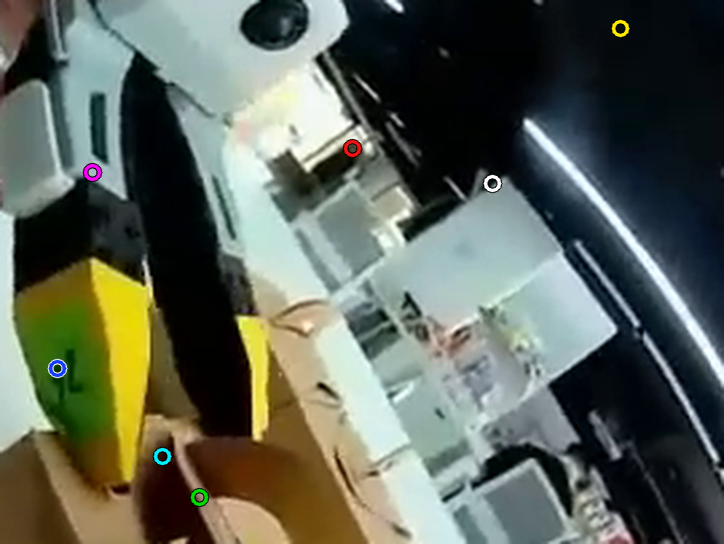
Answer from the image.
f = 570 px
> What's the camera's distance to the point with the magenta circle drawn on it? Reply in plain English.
The distance from the camera to the point with the magenta circle drawn on it comes out to 0.4 ft.
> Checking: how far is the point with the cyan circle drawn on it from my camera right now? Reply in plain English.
Looking through the camera, the point with the cyan circle drawn on it is about 0.4 ft away.
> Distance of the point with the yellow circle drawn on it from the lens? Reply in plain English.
Along the camera's viewing axis, the point with the yellow circle drawn on it is 8.4 ft out.
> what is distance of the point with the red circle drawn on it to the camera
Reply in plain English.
The point with the red circle drawn on it has a depth from the camera of 17.4 ft.
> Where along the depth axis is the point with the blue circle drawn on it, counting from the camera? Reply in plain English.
The camera sees the point with the blue circle drawn on it at a depth of 0.4 ft.
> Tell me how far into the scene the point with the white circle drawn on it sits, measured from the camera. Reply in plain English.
As far as I can tell, the point with the white circle drawn on it is 17.3 ft from the camera.
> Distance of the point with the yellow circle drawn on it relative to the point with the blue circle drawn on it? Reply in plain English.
The distance of the point with the blue circle drawn on it from the point with the yellow circle drawn on it is about 10.3 ft.
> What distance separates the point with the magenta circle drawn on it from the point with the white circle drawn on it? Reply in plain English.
Taking depth into account, the point with the magenta circle drawn on it and the point with the white circle drawn on it are 17.7 ft apart.
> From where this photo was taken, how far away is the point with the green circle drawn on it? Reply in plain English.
The point with the green circle drawn on it appears at a camera distance of 0.4 ft.
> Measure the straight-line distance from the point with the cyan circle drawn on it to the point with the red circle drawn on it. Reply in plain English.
Measured point to point, the point with the cyan circle drawn on it and the point with the red circle drawn on it are 17.4 ft apart.
